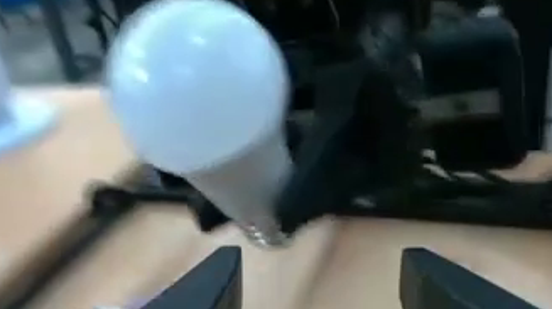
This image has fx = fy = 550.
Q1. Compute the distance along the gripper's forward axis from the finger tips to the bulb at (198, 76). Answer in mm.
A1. 62 millimeters along the approach axis.

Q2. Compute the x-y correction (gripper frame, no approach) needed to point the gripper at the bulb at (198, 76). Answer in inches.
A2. Move the gripper 1.3 inches left and 1.1 inches up.

